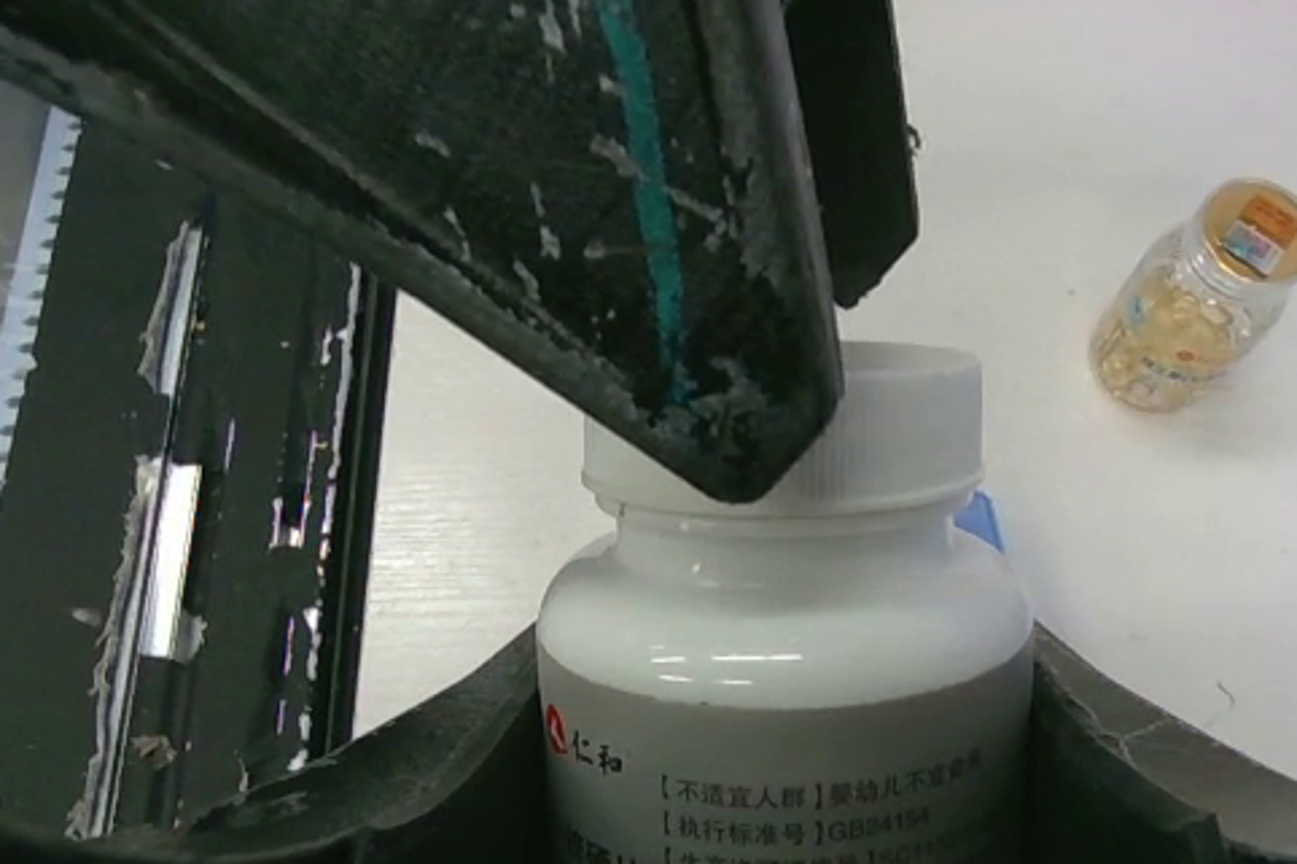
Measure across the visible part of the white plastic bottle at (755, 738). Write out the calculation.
Actual size ≈ 4.5 cm
Edge pixels: (547, 738), (1023, 738)
Apparent size = 1023 - 547 = 476 px
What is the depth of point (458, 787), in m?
0.081
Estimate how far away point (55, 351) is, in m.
0.381
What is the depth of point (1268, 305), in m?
0.339
